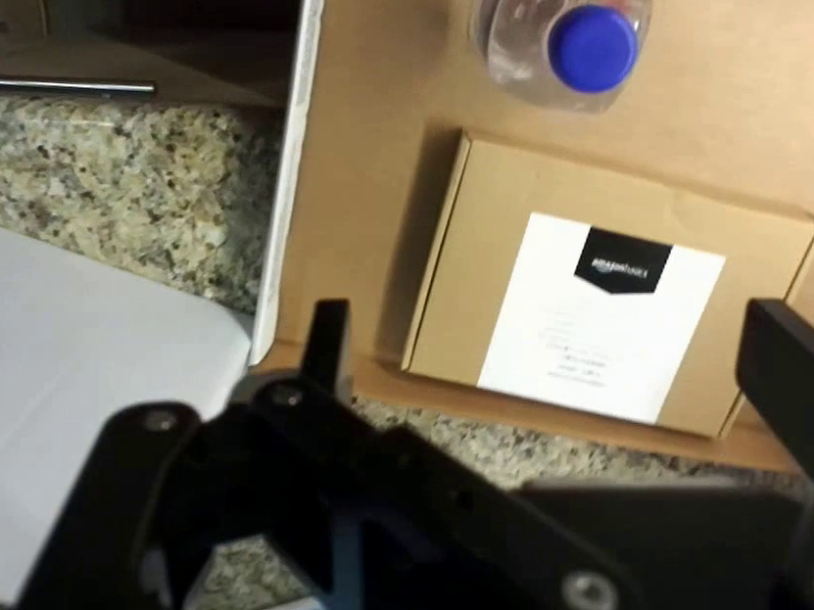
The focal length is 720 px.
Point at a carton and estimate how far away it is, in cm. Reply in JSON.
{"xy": [609, 287], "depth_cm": 46.0}
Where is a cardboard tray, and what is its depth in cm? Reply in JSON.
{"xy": [744, 81], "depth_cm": 43.5}
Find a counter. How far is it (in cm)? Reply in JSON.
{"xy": [108, 189], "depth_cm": 46.6}
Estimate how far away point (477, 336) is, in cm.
47.3
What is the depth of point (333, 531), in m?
0.099
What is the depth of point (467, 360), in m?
0.479
